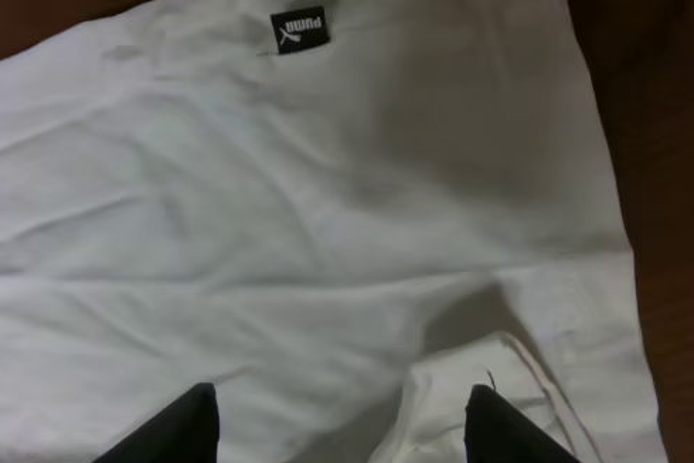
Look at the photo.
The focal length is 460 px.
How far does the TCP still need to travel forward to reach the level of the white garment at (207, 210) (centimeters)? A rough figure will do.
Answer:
9
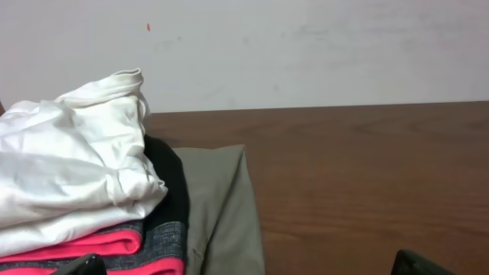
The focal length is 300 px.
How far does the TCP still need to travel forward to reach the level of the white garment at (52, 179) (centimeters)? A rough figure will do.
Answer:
12
